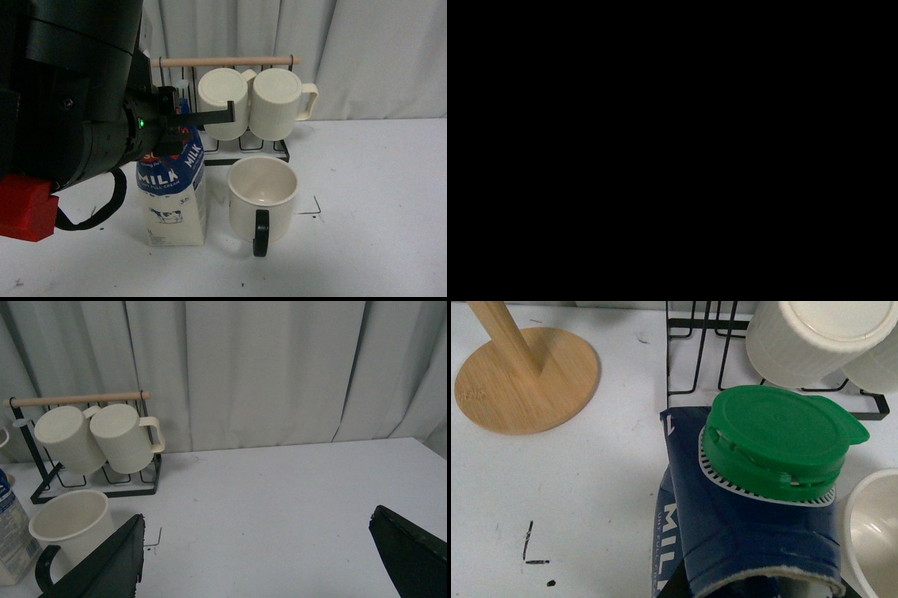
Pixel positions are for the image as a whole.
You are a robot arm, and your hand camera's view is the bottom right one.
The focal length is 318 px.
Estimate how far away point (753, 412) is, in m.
0.076
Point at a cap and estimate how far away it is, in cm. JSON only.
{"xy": [780, 432], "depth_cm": 7.2}
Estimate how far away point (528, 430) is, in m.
0.269
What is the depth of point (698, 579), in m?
0.060
